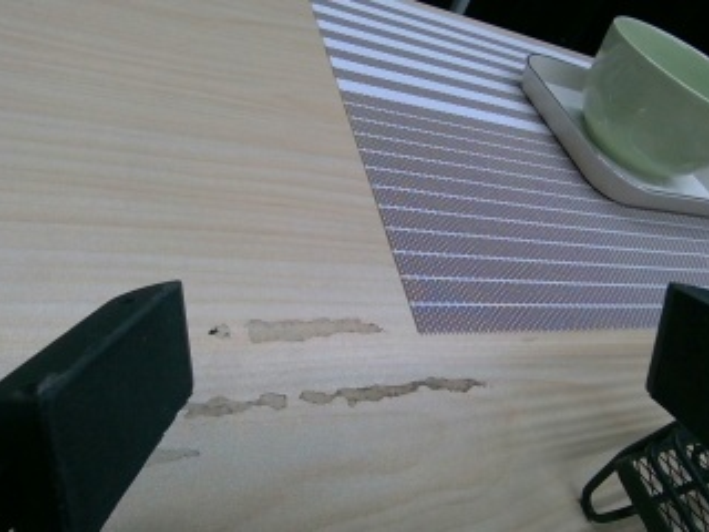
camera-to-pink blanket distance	not in frame
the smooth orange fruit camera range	no smooth orange fruit visible
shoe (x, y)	not in view
